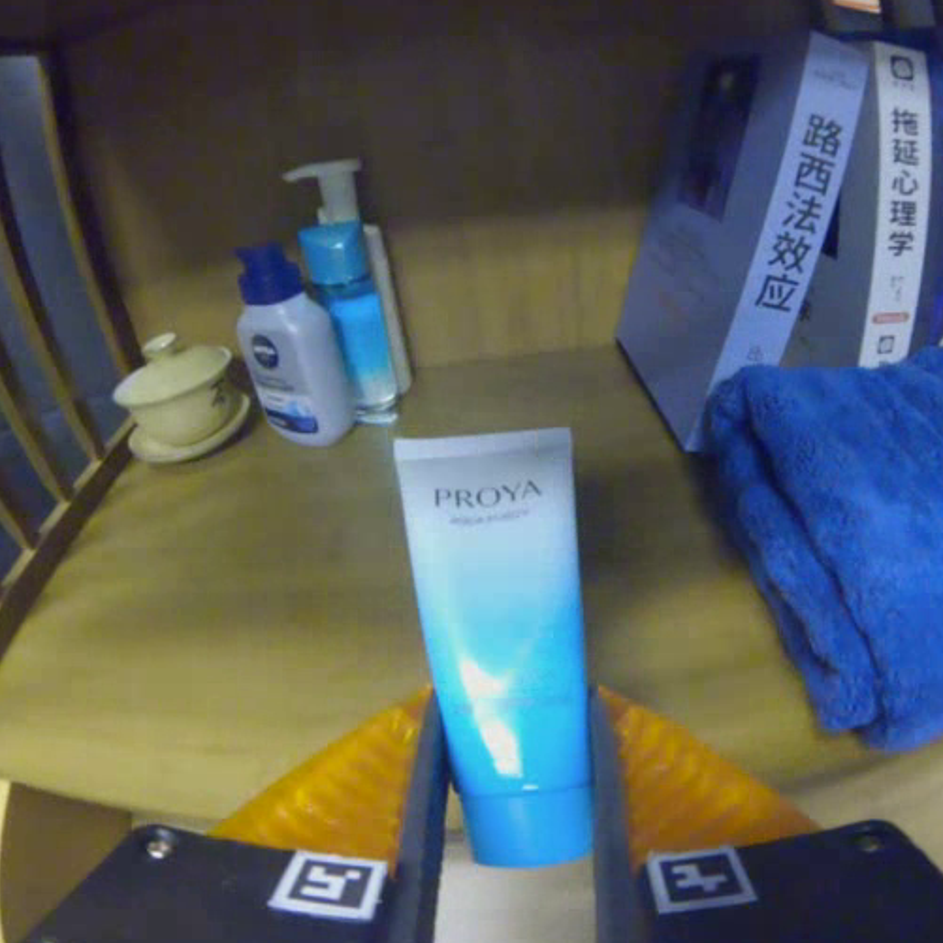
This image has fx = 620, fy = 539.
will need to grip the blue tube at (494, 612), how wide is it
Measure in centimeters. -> 3.4 centimeters
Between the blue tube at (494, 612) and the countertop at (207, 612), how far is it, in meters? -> 0.193 meters
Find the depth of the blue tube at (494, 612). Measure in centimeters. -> 12.2 centimeters
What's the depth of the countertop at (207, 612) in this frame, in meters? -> 0.250 meters
